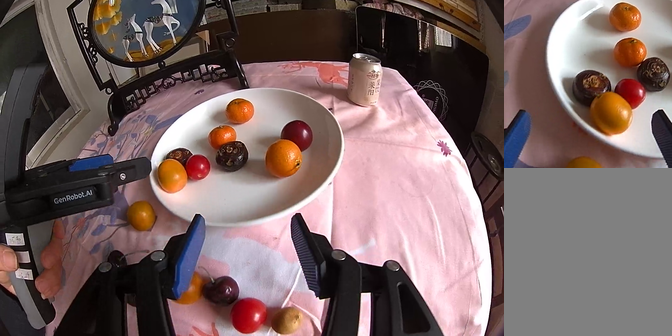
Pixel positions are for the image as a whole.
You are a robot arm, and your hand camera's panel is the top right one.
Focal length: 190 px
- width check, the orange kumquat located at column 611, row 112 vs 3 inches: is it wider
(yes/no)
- No
